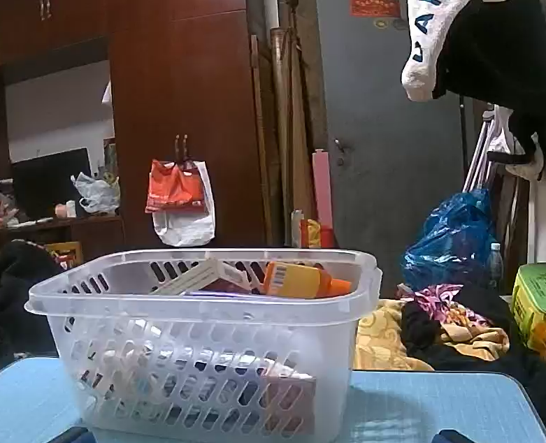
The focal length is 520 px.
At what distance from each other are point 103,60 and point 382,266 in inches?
83.60

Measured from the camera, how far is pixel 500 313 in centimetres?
124.4

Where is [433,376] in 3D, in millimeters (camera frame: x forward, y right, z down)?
(499, 166, 154)

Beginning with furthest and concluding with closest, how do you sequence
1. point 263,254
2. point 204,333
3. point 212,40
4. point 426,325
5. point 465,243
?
point 212,40 > point 465,243 > point 426,325 > point 263,254 > point 204,333

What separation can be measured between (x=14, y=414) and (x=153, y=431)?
0.534 ft

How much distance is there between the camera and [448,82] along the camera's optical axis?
135.3cm

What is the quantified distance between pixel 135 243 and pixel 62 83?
1.326 metres

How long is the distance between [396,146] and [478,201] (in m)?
1.042

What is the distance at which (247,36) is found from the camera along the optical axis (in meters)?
2.547

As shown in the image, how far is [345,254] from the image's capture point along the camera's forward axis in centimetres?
50.1

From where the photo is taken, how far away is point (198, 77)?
8.555ft

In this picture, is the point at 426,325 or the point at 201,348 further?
the point at 426,325

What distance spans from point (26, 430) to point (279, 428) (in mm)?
238

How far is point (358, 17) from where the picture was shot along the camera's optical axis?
2745 millimetres

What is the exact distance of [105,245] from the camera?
2.808 m

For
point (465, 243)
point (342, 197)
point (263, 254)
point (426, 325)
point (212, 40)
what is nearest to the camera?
point (263, 254)

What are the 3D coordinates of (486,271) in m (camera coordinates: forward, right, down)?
(1.618, 0.704, 0.147)

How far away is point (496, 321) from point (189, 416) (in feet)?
3.448

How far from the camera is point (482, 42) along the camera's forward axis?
1.297 m

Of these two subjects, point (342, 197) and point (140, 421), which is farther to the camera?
point (342, 197)

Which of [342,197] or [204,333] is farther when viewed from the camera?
[342,197]

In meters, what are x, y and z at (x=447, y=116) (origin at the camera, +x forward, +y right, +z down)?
(2.761, 0.958, -0.609)

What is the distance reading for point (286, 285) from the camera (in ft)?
1.535
